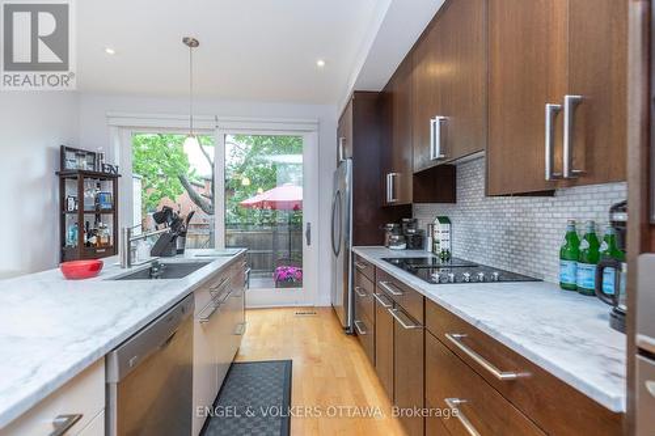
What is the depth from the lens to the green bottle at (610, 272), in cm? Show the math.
Opposite edges: (610, 223), (613, 295)
Actual size across the view ≈ 25.5 cm
Size in the image = sqrt((613 - 610)^2 + (295 - 223)^2) = 72 px
Focal length ≈ 320 px
Distance from the camera = focal length * actual size / size in the image = 320 * 25.5 / 72 = 113.3 cm
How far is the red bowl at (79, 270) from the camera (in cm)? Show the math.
Opposite edges: (60, 269), (103, 266)
Actual size across the view ≈ 21.3 cm
Size in the image = sqrt((103 - 60)^2 + (269 - 266)^2) = 43 px
Distance from the camera = focal length * actual size / size in the image = 320 * 21.3 / 43 = 158.5 cm
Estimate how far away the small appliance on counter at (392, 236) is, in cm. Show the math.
Opposite edges: (390, 223), (390, 248)
Actual size across the view ≈ 24.4 cm
Size in the image = 248 - 223 = 25 px
Distance from the camera = focal length * actual size / size in the image = 320 * 24.4 / 25 = 312.3 cm
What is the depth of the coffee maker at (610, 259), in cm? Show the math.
Opposite edges: (615, 203), (614, 329)
Actual size across the view ≈ 35.9 cm
Size in the image = sqrt((615 - 614)^2 + (329 - 203)^2) = 126 px
Distance from the camera = focal length * actual size / size in the image = 320 * 35.9 / 126 = 91.2 cm
